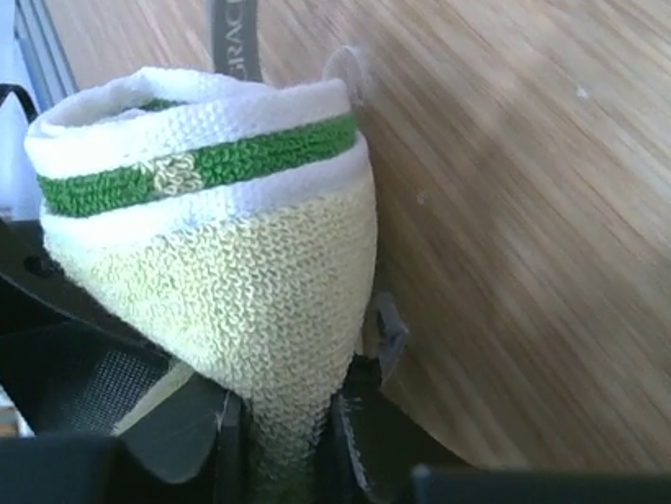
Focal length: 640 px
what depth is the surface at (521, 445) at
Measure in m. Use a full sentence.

Along the camera's viewing axis, the surface at (521, 445) is 0.122 m out.

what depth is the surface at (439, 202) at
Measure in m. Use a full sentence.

Along the camera's viewing axis, the surface at (439, 202) is 0.135 m out.

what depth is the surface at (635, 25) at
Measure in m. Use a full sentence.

Along the camera's viewing axis, the surface at (635, 25) is 0.098 m out.

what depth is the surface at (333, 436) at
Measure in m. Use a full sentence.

Along the camera's viewing axis, the surface at (333, 436) is 0.091 m out.

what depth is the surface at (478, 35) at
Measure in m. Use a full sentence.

Along the camera's viewing axis, the surface at (478, 35) is 0.123 m out.

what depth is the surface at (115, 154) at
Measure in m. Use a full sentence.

Along the camera's viewing axis, the surface at (115, 154) is 0.095 m out.

